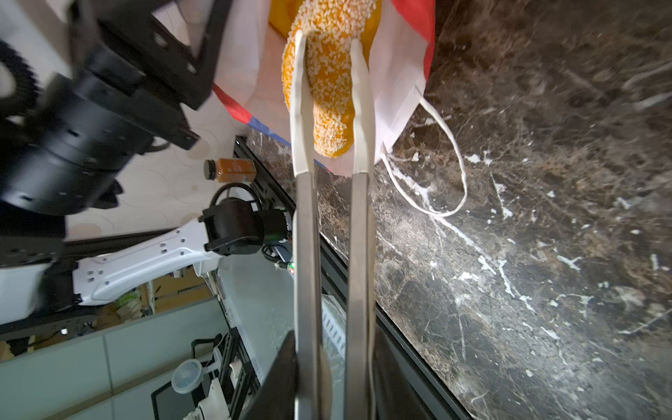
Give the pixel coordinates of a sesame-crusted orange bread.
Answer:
[327, 91]

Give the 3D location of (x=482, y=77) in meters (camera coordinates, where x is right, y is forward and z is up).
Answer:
(0.141, 0.226, 0.118)

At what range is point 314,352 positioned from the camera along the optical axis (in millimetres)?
75

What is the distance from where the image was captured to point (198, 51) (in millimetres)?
167

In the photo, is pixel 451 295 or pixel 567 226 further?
pixel 451 295

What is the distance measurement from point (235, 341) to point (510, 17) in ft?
2.962

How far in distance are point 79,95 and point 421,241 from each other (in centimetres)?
30.0

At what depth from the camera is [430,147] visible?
10.50 inches

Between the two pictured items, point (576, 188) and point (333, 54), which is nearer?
point (333, 54)

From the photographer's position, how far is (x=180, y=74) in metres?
0.157

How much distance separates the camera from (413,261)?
0.293 m

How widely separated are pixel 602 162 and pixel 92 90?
331 mm

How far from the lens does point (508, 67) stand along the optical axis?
0.693ft

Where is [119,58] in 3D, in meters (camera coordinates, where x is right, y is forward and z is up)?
(-0.112, 0.121, 0.073)

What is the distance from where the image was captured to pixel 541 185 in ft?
0.659

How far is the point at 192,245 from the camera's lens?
38.0 cm

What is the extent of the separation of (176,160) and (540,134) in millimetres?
693

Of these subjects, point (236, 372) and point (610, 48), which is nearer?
point (610, 48)
